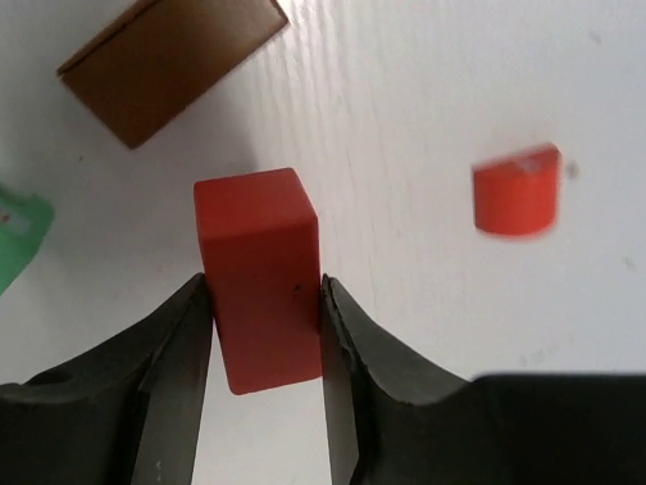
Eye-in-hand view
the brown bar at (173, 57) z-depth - 13.4 centimetres
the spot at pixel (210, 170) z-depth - 18.4 centimetres
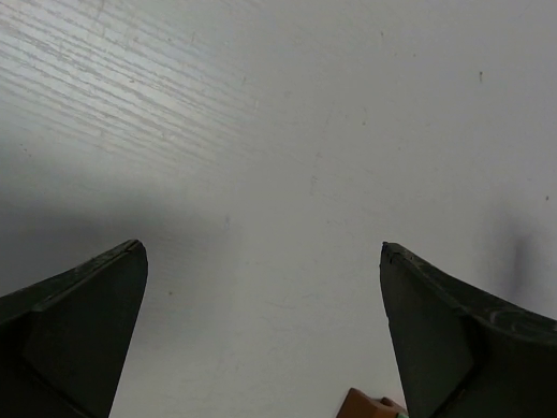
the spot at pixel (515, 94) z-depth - 39.4 centimetres
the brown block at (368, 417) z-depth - 32.8 centimetres
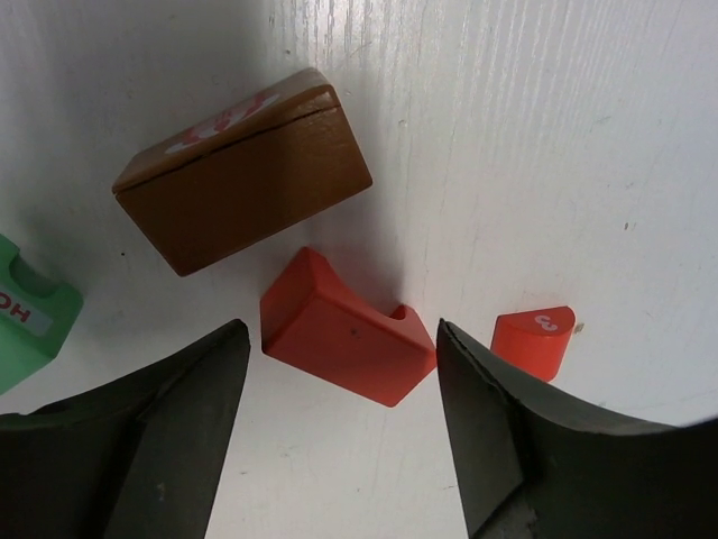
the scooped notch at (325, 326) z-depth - 13.5 centimetres
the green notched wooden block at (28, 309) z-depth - 12.7 centimetres
